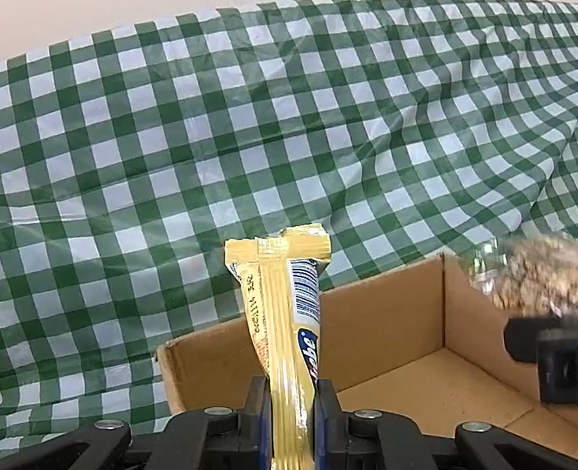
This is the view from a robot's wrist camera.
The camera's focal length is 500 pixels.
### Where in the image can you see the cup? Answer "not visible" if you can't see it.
not visible

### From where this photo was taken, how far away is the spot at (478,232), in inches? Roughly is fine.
25 inches

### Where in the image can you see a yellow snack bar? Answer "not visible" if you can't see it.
(285,330)

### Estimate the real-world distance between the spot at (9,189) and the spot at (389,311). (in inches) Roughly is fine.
18 inches

